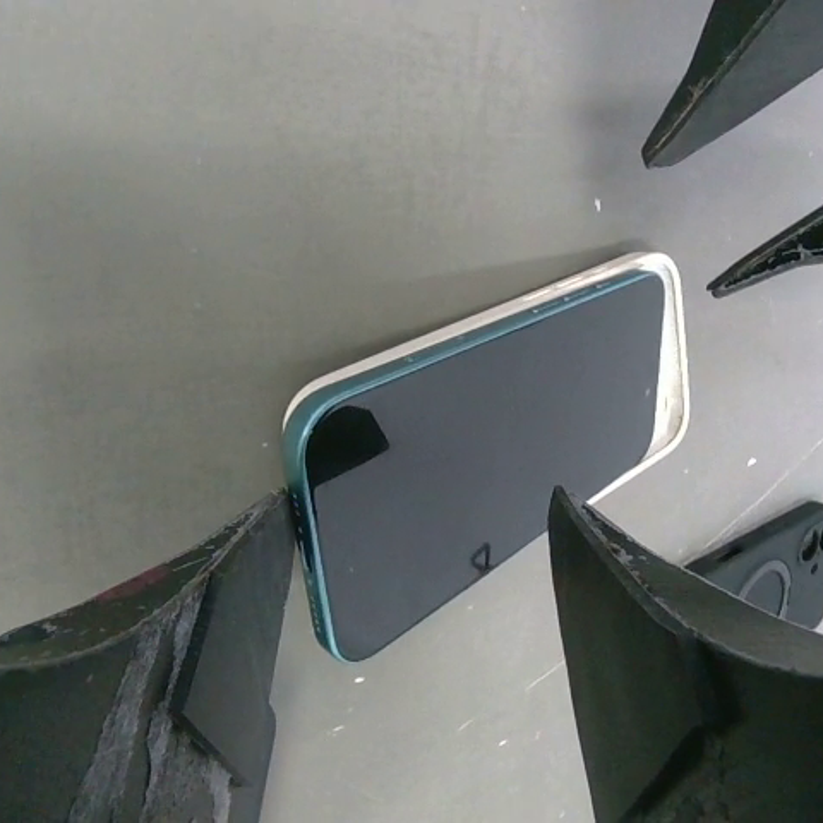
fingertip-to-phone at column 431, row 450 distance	3.6cm
